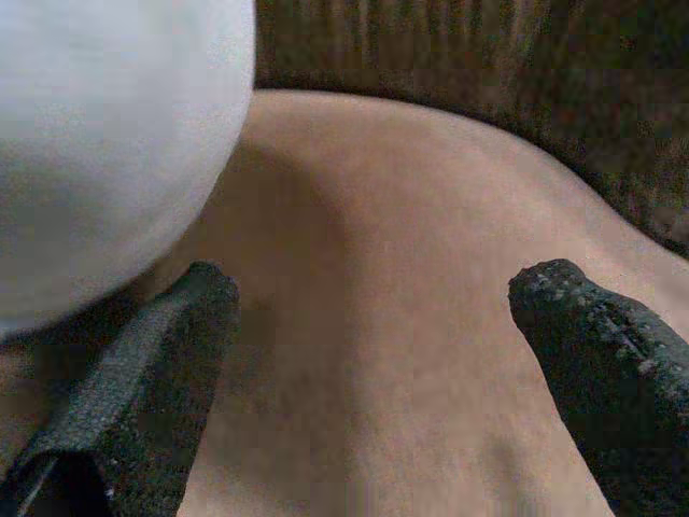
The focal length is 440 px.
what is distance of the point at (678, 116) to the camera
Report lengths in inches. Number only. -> 15.0
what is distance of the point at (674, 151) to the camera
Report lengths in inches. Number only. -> 15.3
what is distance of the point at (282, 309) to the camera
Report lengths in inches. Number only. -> 10.9
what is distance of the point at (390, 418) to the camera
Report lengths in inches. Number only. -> 9.4
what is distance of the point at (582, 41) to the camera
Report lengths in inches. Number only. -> 17.0
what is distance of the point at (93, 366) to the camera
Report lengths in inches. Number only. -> 2.5
